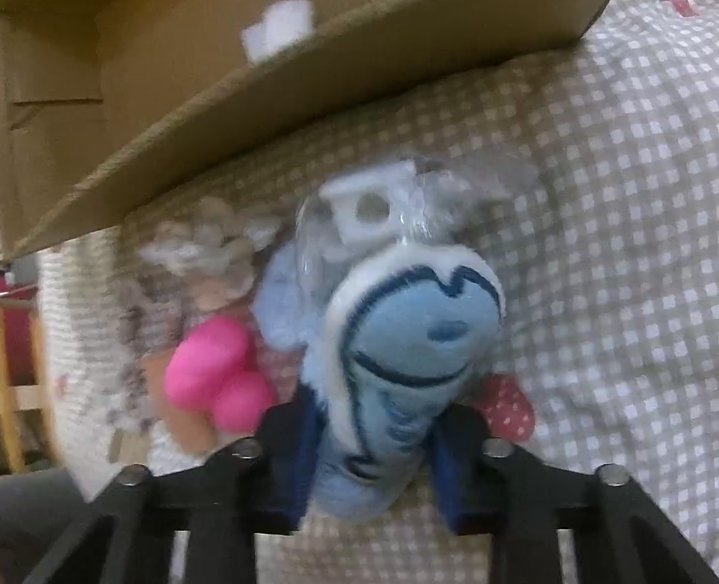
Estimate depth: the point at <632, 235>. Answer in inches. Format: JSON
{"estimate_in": 3.4}
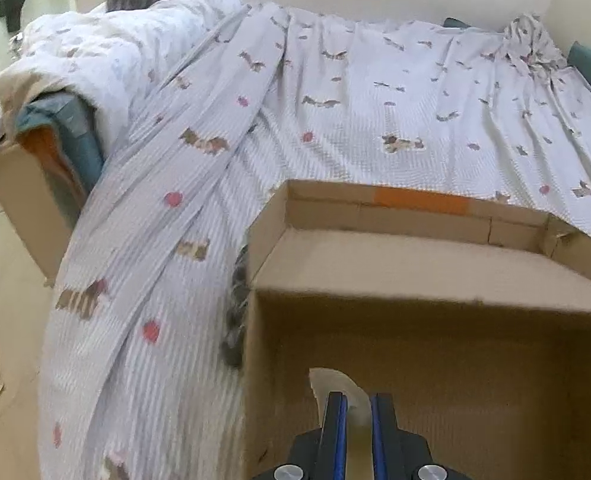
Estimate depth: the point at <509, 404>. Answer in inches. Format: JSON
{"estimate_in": 9.7}
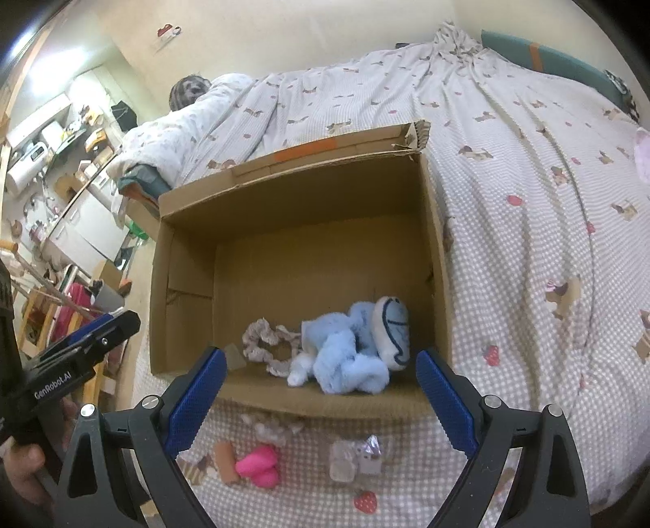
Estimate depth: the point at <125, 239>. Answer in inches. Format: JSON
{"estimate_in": 82.9}
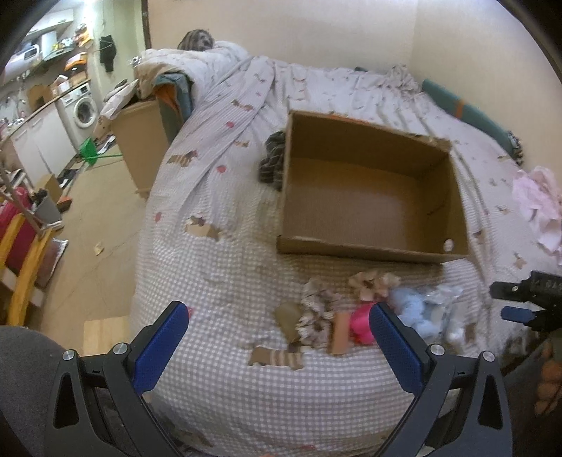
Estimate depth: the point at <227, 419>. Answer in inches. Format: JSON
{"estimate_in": 6.5}
